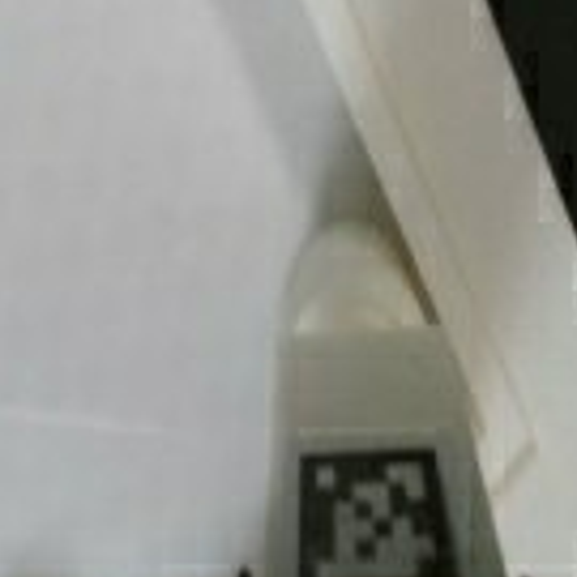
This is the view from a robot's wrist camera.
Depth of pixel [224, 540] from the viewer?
Looks like 16.3 centimetres.
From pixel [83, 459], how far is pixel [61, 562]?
Around 1.5 centimetres.
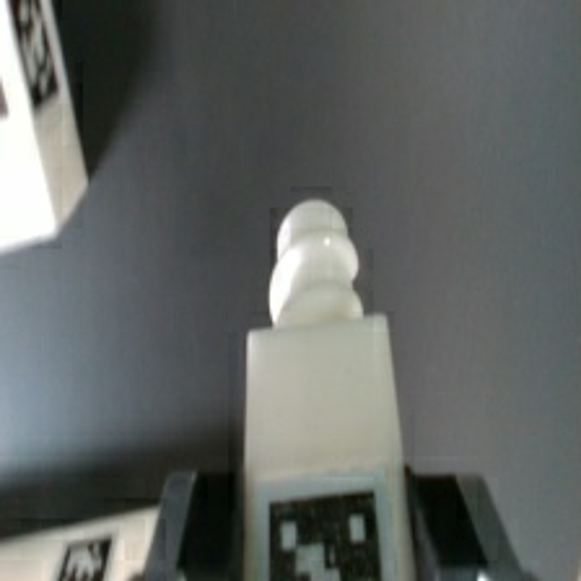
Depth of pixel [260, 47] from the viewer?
Looks like 15.1 centimetres.
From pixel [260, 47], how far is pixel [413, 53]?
Around 5.9 centimetres.
